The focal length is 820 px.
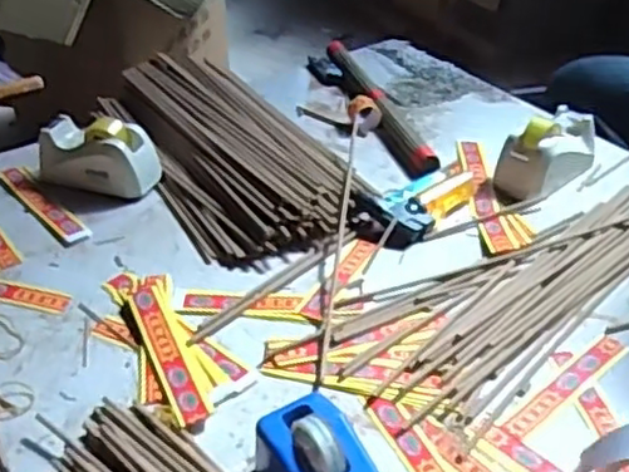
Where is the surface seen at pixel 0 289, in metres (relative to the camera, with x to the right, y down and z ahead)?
(-0.262, 0.045, 0.685)

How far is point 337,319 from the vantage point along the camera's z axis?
2.135 ft

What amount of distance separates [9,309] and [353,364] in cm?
28.4

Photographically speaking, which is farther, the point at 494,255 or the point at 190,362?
the point at 494,255

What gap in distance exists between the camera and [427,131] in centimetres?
91.1

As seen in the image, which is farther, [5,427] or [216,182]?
[216,182]

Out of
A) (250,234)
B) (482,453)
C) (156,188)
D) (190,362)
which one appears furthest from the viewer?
(156,188)

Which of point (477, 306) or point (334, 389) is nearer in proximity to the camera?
point (334, 389)

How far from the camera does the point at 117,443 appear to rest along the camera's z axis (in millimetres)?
547

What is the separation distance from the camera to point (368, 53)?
3.516 feet

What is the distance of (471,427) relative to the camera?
56.9 centimetres

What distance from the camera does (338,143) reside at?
35.09 inches

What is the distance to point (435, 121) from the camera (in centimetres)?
93.3

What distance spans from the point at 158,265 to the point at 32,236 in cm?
12.8

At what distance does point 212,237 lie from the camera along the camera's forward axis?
2.422 ft

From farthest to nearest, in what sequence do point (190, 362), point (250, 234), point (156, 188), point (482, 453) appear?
1. point (156, 188)
2. point (250, 234)
3. point (190, 362)
4. point (482, 453)

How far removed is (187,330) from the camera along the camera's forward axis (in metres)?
0.639

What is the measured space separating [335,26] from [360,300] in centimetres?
169.9

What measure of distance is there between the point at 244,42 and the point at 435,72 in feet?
3.950

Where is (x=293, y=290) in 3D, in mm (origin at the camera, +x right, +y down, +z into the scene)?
(-18, 45, 686)

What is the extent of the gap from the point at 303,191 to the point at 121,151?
7.07 inches

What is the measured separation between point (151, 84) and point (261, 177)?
0.836 ft

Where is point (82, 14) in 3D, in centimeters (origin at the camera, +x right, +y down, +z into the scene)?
(-40.5, -38.7, 143.3)
